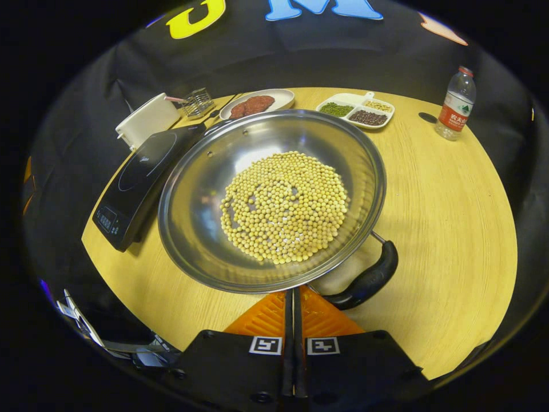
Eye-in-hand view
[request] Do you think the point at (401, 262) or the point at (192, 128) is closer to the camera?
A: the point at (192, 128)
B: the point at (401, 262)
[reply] B: the point at (401, 262)
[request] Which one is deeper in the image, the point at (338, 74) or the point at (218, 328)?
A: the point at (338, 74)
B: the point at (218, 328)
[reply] A: the point at (338, 74)
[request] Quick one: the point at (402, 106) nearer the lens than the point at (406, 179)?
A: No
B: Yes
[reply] A: No
